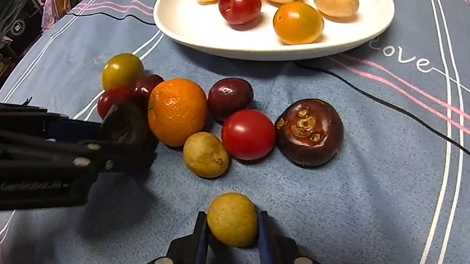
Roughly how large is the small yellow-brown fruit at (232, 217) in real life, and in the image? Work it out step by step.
True span ≈ 2.7 cm
Edge pixels: (232, 192), (232, 246)
Apparent span = 246 - 192 = 54 px
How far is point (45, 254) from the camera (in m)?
0.137
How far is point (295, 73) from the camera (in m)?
0.169
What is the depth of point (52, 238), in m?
0.144
